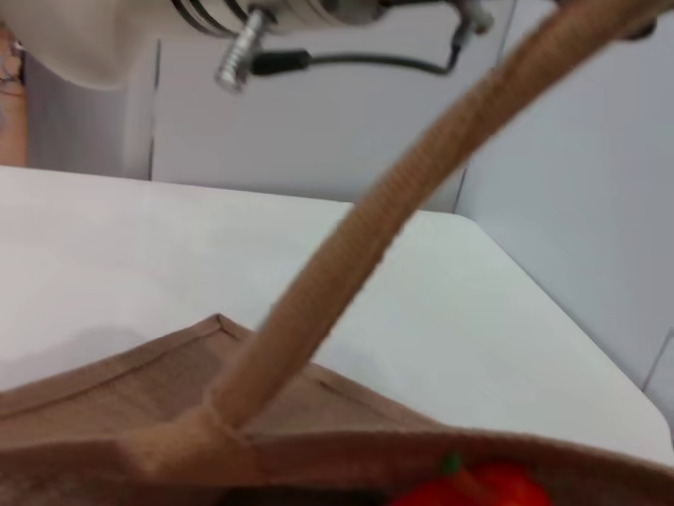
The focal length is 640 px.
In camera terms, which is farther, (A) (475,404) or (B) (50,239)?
(B) (50,239)

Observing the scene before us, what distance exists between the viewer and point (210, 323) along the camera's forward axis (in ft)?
1.47

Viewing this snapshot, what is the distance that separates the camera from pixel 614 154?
1.876 ft

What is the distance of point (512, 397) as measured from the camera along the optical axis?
45.6 centimetres

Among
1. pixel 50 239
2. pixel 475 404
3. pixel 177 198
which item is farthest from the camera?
pixel 177 198

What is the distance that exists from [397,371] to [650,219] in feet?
0.82

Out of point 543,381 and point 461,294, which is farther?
point 461,294

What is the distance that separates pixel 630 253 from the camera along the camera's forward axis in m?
0.54

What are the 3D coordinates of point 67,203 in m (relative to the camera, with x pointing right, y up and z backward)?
(-0.253, 0.046, -0.589)

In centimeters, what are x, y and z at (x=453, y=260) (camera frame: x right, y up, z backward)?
(11.6, -0.7, -67.5)

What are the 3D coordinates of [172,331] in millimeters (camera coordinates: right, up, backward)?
(-117, -53, -437)

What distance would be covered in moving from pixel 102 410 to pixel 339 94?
475 millimetres

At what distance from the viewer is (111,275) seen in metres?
0.49

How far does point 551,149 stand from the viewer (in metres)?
0.66

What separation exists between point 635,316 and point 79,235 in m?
0.47

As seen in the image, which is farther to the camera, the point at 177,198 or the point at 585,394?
the point at 177,198

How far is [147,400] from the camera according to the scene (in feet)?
1.20

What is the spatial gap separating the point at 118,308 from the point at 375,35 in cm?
43.0

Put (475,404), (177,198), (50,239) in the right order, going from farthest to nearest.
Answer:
(177,198), (50,239), (475,404)

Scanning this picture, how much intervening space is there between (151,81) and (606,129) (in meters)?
0.44

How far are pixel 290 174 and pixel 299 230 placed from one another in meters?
0.13

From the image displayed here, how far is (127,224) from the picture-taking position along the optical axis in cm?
57.4

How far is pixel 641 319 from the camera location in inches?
20.70
